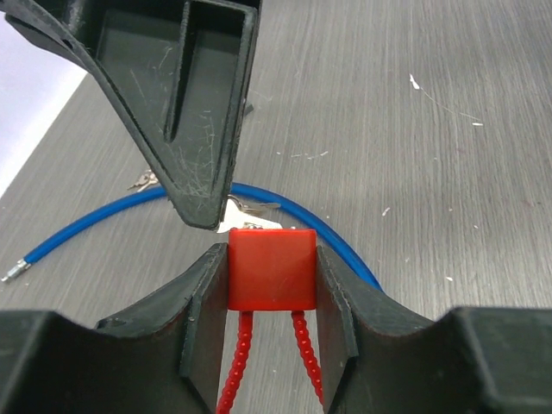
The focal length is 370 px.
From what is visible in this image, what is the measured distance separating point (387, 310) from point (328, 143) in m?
0.322

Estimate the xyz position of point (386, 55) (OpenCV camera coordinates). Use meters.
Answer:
(0.132, -0.179, 0.440)

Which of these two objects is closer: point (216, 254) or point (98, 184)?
point (216, 254)

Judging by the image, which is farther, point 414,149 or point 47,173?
point 47,173

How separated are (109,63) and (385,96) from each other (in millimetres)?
328

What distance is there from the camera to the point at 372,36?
471 mm

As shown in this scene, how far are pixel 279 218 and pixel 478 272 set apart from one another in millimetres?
171

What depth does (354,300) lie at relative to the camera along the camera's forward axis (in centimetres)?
8.9

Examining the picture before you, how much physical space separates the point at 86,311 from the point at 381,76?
1.313ft

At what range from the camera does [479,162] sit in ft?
1.053

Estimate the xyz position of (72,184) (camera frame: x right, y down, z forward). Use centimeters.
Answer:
(-27.0, -3.0, 49.1)

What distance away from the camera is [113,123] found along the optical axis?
0.545m

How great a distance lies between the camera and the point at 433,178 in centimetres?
32.6

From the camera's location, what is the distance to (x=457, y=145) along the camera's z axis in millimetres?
338

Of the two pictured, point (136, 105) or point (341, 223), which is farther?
point (341, 223)

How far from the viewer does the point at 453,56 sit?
15.94 inches

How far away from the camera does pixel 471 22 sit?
42.6 cm

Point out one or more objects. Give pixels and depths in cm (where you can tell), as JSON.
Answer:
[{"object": "thin silver key", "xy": [263, 206], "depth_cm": 36.9}, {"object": "red beaded cable", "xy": [235, 366]}, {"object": "red lock", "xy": [272, 270], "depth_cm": 13.6}]
